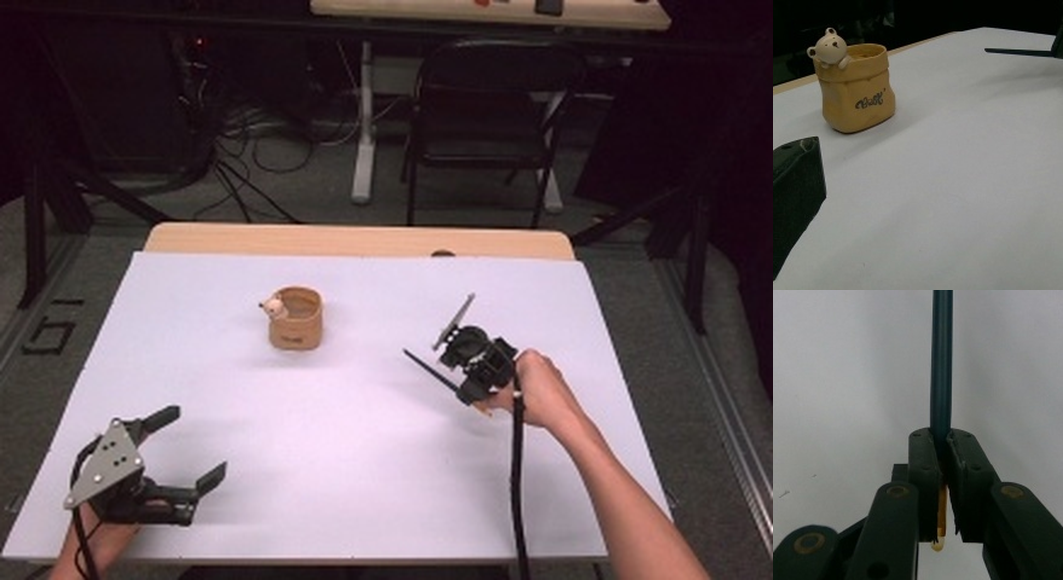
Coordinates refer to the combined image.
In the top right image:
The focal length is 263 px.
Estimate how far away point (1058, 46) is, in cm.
35.1
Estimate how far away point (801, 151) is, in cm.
8.1
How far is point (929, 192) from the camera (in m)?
0.21
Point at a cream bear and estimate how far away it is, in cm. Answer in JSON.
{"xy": [829, 47], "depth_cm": 23.4}
